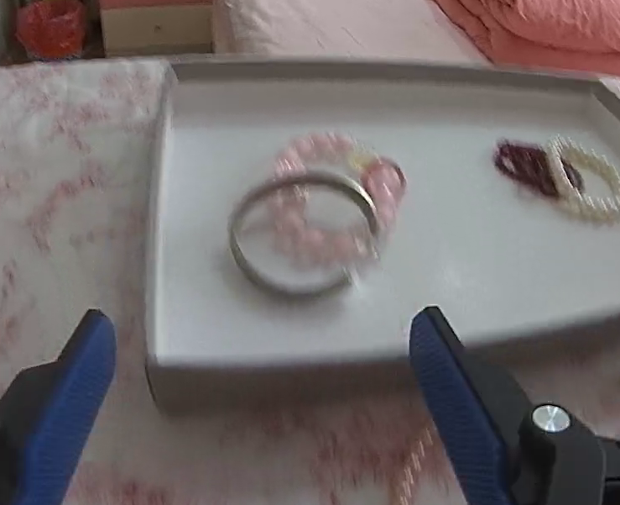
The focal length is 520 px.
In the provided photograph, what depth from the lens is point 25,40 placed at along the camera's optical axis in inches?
60.72

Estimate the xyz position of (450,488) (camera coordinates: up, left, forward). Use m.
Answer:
(-0.084, -0.050, 0.164)

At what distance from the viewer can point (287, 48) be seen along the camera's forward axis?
1086mm

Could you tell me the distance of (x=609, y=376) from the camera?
0.199m

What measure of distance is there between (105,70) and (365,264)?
25.0cm

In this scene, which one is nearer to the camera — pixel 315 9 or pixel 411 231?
pixel 411 231

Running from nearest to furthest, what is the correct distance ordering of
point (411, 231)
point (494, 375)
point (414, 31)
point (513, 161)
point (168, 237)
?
point (494, 375), point (168, 237), point (411, 231), point (513, 161), point (414, 31)

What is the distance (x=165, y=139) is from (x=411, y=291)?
14.2 centimetres

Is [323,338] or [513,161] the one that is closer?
[323,338]

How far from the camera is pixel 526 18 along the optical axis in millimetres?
1021

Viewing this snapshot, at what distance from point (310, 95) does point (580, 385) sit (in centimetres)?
22.7

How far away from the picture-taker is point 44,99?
0.308m

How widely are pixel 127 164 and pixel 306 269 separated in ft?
0.391

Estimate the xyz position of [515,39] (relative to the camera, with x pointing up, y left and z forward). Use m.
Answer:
(0.494, -0.507, 1.096)

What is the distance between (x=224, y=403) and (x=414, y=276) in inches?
4.20

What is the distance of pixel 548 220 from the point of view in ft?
0.883

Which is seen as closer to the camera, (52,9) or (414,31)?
(414,31)

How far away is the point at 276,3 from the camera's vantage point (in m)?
1.277

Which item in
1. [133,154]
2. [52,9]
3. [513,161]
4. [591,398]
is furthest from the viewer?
[52,9]

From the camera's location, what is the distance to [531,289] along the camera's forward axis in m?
0.232

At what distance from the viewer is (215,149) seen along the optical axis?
280 millimetres

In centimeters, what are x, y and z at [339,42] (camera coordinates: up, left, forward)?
(48.8, -7.5, 113.7)

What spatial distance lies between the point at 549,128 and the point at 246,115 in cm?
22.0
